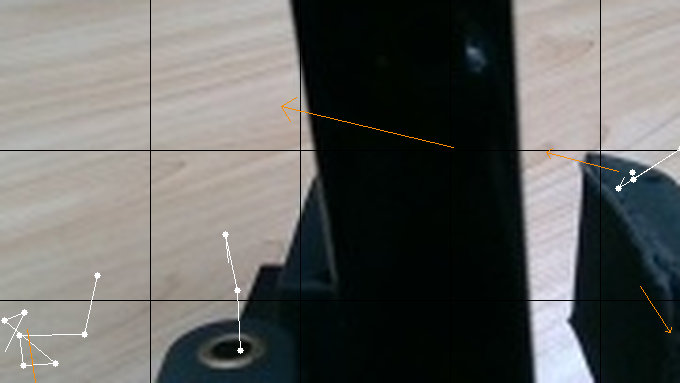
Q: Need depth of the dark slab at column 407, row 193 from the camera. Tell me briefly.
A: Looks like 6 centimeters.
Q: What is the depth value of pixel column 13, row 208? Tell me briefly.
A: Roughly 33 centimeters.
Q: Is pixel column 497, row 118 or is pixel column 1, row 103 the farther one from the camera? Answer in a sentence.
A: Pixel column 1, row 103 is deeper.
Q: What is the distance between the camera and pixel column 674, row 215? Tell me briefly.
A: Roughly 9 centimeters.
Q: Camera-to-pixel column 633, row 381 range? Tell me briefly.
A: Approximately 8 centimeters.
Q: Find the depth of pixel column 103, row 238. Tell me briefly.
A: 32 centimeters from the camera.
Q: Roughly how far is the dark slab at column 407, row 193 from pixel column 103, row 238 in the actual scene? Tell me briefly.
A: 27 centimeters or so.
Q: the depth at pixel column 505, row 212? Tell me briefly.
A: Maybe 6 centimeters.
